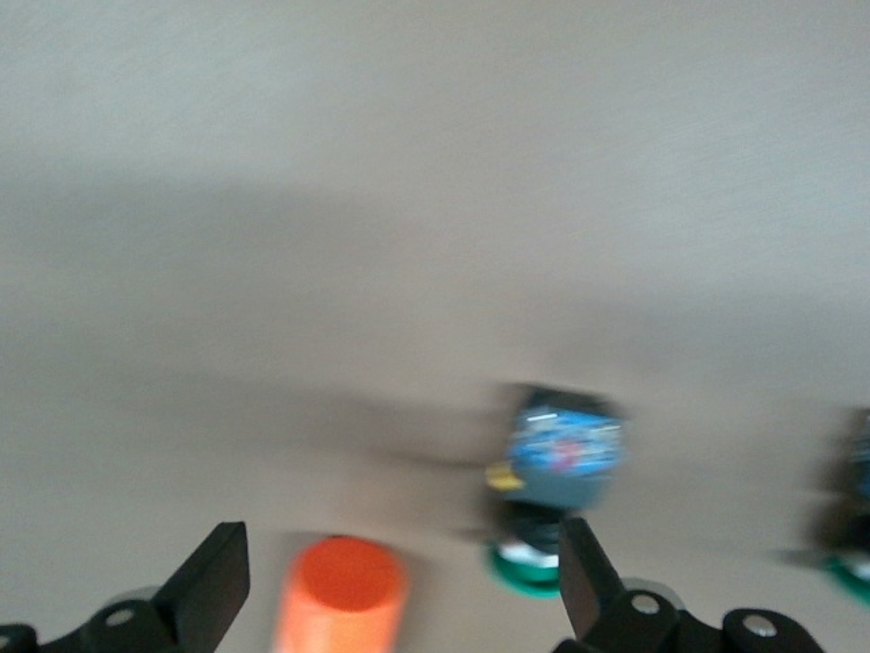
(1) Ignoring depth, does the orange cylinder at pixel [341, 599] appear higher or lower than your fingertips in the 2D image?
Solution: The orange cylinder at pixel [341, 599] is lower in the 2D image.
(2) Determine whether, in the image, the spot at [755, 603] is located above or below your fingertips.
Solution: In the image, the spot at [755, 603] is below the fingertips.
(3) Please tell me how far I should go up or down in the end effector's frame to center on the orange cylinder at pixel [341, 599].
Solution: Looks like 0.048 m down.
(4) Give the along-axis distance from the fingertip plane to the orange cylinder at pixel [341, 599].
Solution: About 0.040 m, forward only.
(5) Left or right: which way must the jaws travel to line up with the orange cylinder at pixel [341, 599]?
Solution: I'm going with left.
